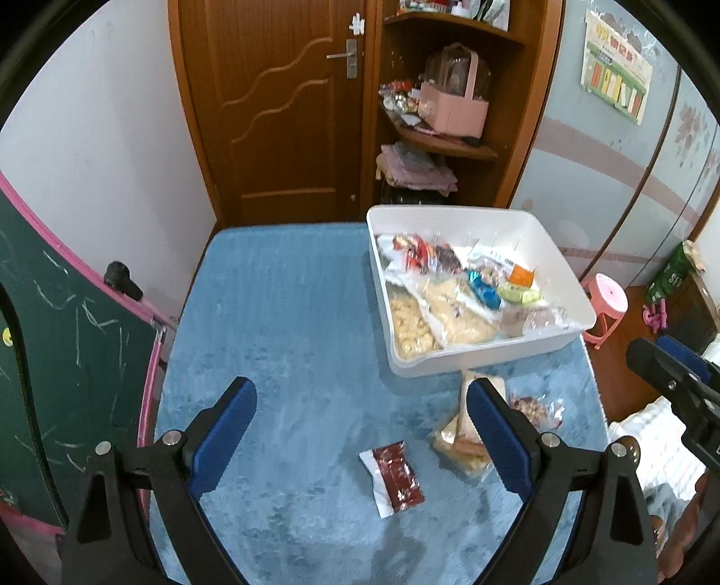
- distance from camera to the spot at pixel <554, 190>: 719 mm
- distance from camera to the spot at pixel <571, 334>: 295 mm
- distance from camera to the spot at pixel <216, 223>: 1414 mm
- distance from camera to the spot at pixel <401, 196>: 1018 mm
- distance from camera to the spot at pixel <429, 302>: 329 mm
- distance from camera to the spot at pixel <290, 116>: 1010 mm
